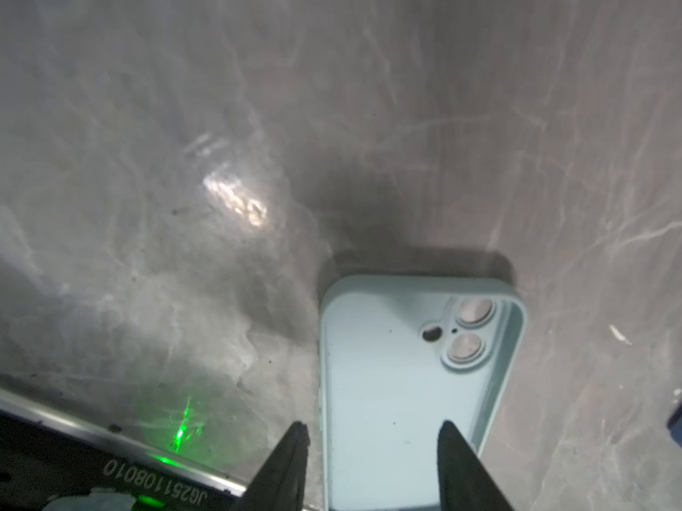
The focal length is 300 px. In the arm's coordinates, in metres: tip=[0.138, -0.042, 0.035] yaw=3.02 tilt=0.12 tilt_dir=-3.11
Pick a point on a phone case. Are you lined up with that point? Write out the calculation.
Phone case: pixel (410, 374)
Spot straight below the gripper: (364, 371)
Error right in the picture ≈ 0.020 m
Error up in the picture ≈ -0.005 m
Picture right, in the arm's axes = (cos(yaw), sin(yaw)) = (cos(3.02), sin(3.02)) = (-0.993, 0.121)
Picture up, in the arm's axes = (-sin(yaw), cos(yaw)) = (-0.121, -0.993)
Move = error right * picture right + error up * picture up = 0.020 * (-0.993, 0.121) + (-0.005) * (-0.121, -0.993) = (-0.019, 0.007) m
New position = tip + move = (0.138, -0.042) + (-0.019, 0.007) = (0.119, -0.035) m
Length of the move = sqrt((-0.019)^2 + 0.007^2) = 0.02025 m
Lined up (within 0.02 m)? 0.02025 >= 0.02, so no
